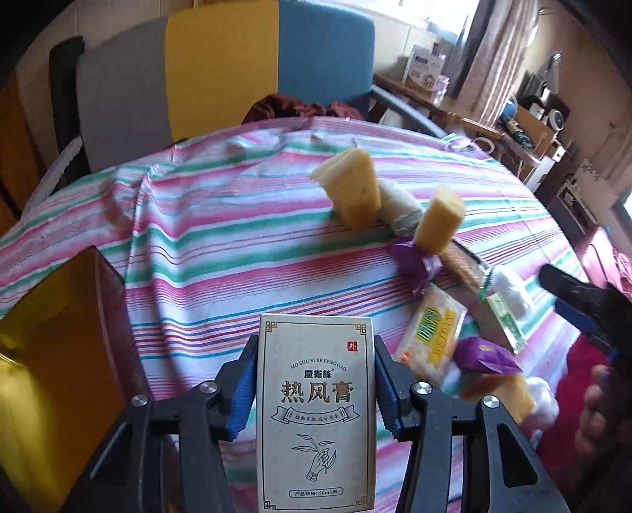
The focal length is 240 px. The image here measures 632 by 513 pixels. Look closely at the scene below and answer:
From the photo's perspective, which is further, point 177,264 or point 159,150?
point 159,150

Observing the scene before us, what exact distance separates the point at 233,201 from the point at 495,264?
0.37m

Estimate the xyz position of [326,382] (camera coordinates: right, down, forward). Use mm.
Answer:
(5, 44, 93)

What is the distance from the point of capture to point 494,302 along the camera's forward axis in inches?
8.02

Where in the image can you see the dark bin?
[55,315]

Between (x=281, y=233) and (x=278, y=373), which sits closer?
(x=278, y=373)

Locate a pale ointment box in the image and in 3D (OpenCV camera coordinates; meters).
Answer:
[316,410], at (0.001, 0.054, 0.087)

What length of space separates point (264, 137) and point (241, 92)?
506 mm

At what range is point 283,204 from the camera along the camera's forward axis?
27.5cm

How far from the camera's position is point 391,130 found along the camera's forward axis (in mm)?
415

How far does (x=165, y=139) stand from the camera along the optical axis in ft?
2.06

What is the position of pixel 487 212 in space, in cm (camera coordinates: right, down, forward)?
(31.6, -11.7, 35.0)

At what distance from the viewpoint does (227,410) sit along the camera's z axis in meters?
0.07

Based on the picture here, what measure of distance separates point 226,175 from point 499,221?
1.521 feet

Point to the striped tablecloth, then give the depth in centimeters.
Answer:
(237, 244), 23.4 centimeters

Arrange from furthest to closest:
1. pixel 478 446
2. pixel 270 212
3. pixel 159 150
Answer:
pixel 159 150 > pixel 270 212 > pixel 478 446

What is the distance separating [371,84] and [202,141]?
2.432ft

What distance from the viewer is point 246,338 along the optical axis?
0.18 meters

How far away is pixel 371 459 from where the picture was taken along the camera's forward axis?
0.248 ft

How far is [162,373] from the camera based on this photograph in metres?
0.16
